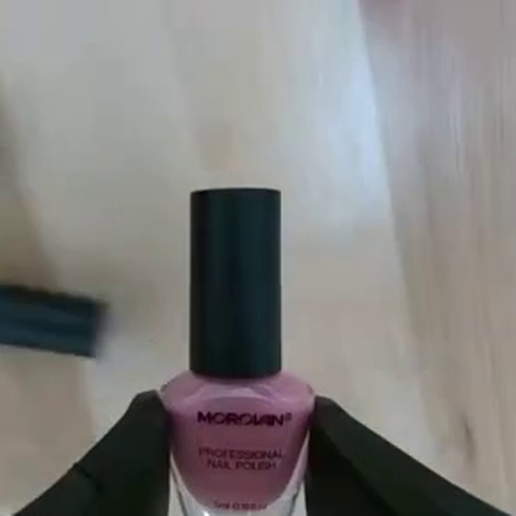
**Question:** open gripper how much for the dark cap near (235, 214)?
**Answer:** 14 mm

**Question:** How big is the dark cap near (235, 214) along its longest side?
**Answer:** 30 mm

**Question:** What's the range from the camera to the pink nail polish bottle near (239, 403)?
**Answer:** 91 mm

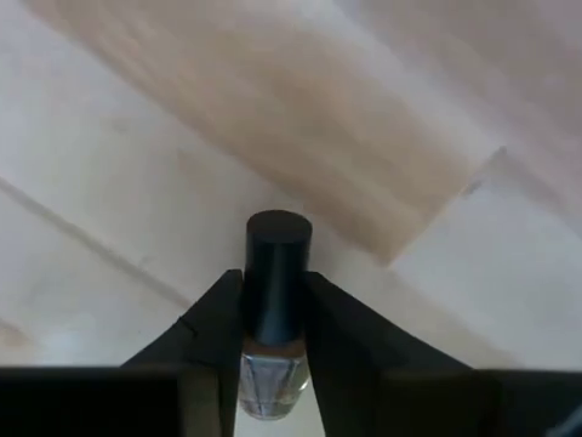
**Question:** What's the range from the camera to the small nail polish bottle near (274, 362)?
**Answer:** 93 mm

